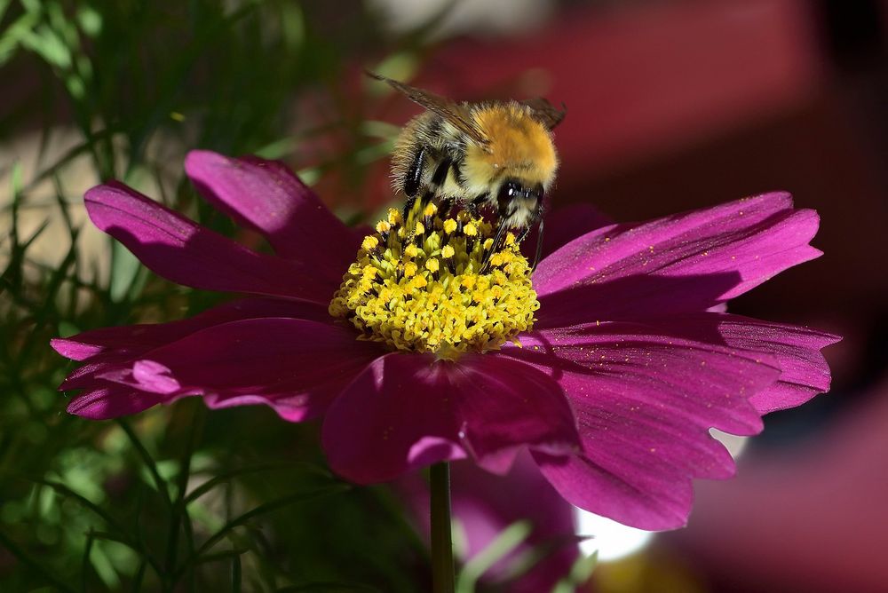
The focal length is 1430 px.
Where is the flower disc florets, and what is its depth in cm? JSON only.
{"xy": [438, 284], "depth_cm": 12.3}
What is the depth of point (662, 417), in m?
0.10
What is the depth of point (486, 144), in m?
0.13
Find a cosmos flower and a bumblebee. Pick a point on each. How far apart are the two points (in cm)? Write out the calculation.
Cosmos flower: at (468, 337), depth ≈ 12.0 cm
Bumblebee: at (479, 156), depth ≈ 12.8 cm
Difference in the image plane ≈ 1.6 cm
Depth difference = 12.8 − 12.0 = 0.8 cm
Total distance = √(difference in the image plane² + depth difference²) = √(1.6² + 0.8²) = 1.8 cm
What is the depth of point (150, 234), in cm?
11.9
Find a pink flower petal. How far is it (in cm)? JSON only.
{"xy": [247, 366], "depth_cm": 11.2}
